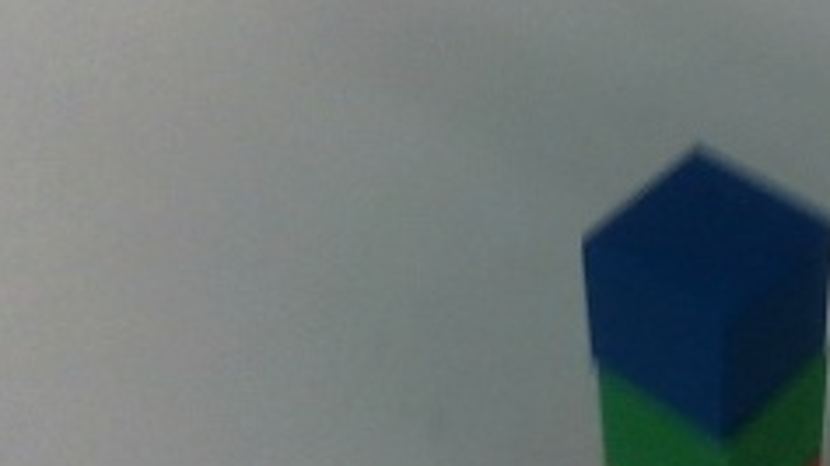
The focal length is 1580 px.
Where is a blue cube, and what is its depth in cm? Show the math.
Location: (712, 250)
Endpoints: (645, 390), (769, 187)
Apparent size = sqrt((769 - 645)^2 + (390 - 187)^2) = 238 px
True size: about 6.7 cm
Distance from the camera = focal length * true size / apparent size = 1580 * 6.7 / 238 = 44.5 cm
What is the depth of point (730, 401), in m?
0.434
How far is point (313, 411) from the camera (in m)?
0.574
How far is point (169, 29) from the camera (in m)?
0.737
